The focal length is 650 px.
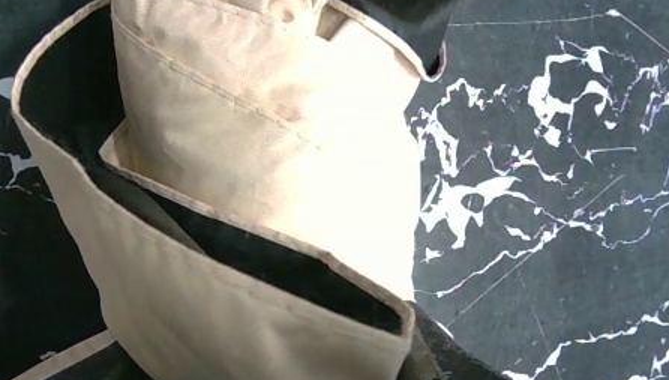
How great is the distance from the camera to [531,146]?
21.9cm

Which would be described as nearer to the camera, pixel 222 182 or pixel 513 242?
pixel 222 182

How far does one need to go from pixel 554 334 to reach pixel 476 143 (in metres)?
0.077

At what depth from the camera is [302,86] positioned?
11.5 cm

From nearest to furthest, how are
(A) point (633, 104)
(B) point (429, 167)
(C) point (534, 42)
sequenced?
1. (B) point (429, 167)
2. (C) point (534, 42)
3. (A) point (633, 104)

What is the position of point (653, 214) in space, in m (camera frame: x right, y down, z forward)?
(0.125, 0.010, 0.256)

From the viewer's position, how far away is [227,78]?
113 mm

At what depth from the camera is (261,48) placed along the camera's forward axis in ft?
0.373

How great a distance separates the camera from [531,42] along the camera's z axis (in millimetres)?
217

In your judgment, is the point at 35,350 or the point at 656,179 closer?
the point at 35,350

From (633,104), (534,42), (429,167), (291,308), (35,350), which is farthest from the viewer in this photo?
(633,104)

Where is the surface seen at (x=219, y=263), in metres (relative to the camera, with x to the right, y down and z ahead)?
(-0.018, 0.011, 0.099)

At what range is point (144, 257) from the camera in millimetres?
99

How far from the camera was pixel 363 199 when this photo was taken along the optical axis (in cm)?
12.1

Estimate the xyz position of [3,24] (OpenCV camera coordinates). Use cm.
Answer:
(-7.0, -3.5, 13.8)

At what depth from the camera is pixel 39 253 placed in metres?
0.142

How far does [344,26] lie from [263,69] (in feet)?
0.060

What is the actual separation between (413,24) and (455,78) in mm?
119

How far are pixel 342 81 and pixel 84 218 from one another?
50 mm

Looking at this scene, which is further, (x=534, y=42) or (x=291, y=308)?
(x=534, y=42)

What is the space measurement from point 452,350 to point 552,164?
136 millimetres

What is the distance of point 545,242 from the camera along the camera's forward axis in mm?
224

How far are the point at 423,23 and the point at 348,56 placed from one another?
0.117 ft
